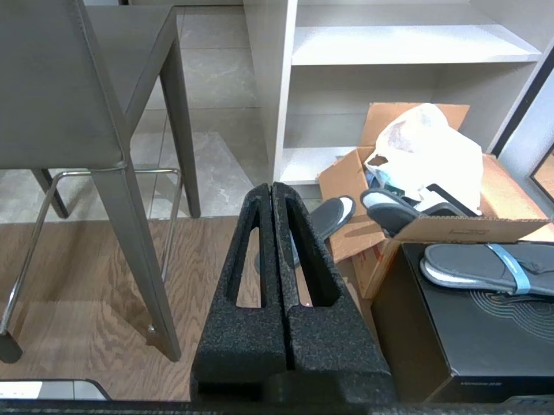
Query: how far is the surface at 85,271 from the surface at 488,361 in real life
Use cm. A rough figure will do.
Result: It comes to 87 centimetres.
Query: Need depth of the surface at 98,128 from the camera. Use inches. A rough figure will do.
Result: 15 inches, roughly.
